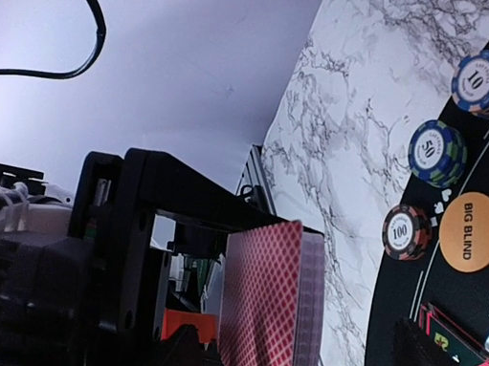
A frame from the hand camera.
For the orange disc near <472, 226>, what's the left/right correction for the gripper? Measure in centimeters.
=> 11 to the right
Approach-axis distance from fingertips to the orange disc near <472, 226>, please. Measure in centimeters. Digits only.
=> 8
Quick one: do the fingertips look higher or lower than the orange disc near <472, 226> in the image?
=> lower
